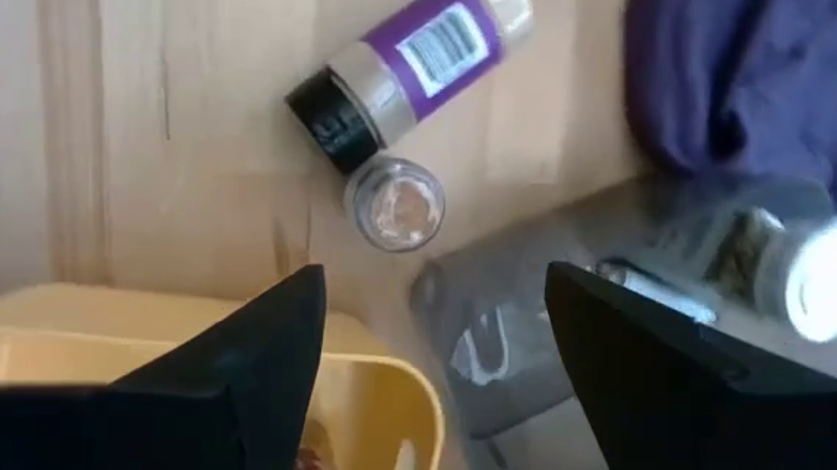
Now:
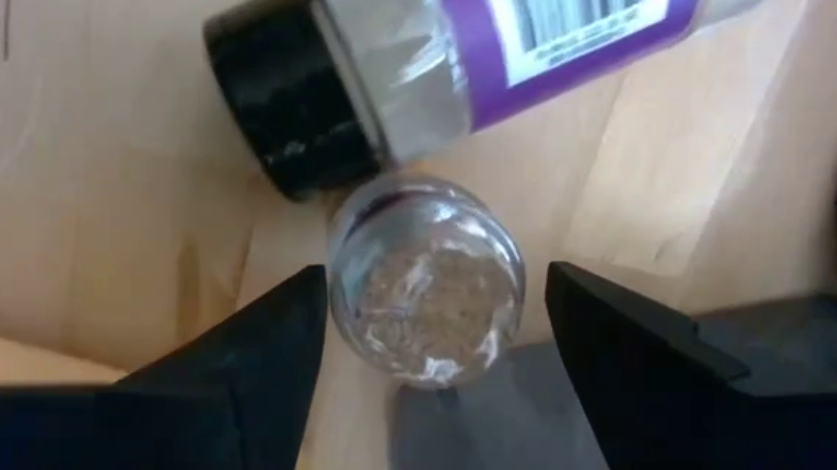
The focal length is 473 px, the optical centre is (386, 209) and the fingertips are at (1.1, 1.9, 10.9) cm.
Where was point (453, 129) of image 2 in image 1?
[408, 121]
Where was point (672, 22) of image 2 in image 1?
[493, 55]
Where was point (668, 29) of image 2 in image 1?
[493, 58]
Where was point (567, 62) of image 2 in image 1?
[451, 82]
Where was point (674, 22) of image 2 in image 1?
[493, 55]
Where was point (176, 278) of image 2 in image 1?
[272, 242]
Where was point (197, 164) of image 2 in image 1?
[275, 175]
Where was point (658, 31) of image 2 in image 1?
[488, 60]
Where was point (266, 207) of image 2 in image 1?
[316, 189]
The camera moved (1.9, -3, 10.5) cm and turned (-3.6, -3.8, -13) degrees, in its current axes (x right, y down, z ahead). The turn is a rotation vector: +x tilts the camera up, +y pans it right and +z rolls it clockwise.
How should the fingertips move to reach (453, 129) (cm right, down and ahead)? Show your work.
Match in image 1: (408, 121)
Lens distortion: small
Without the rotation = (408, 121) rotated by (3.6, 3.8, 13) degrees = (463, 100)
Shift in y = 100 - 129 = -29 px
Pixels from centre = 100 - 209 = -109 px
Depth = (focal length * move down - pixels from centre * move ahead) / shift = (473 * (-3) - (-109) * 10.5) / (-29) = (-1419 - (-1144.5)) / (-29) = -274.5 / (-29) = 9.5 cm
Right of the camera = (x - centre x) * depth / focal length = (453 - 386) * 9.5 / 473 = 1.3 cm
Down from the camera = (y - centre y) * depth / focal length = (129 - 209) * 9.5 / 473 = -1.6 cm
Offset = (right, down, depth) - fingertips = (1.3, -1.6, 9.5) - (1.1, 1.9, 10.9) = (0.2, -3.5, -1.4) cm
Is that point where the fingertips would close? no
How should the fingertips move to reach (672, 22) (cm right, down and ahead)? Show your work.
Match in image 1: (493, 55)
Lens distortion: small
Without the rotation = (493, 55) rotated by (3.6, 3.8, 13) degrees = (566, 51)
Shift in x = 566 - 672 = -106 px
Pixels from centre = 566 - 386 = 180 px
Depth = (focal length * move right - pixels from centre * move ahead) / shift = (473 * 1.9 - 180 * 10.5) / (-106) = (898.7 - 1890) / (-106) = -991.3 / (-106) = 9.4 cm
Right of the camera = (x - centre x) * depth / focal length = (672 - 386) * 9.4 / 473 = 5.7 cm
Down from the camera = (y - centre y) * depth / focal length = (22 - 209) * 9.4 / 473 = -3.7 cm
Offset = (right, down, depth) - fingertips = (5.7, -3.7, 9.4) - (1.1, 1.9, 10.9) = (4.6, -5.6, -1.5) cm
Is that point where the fingertips would close? no
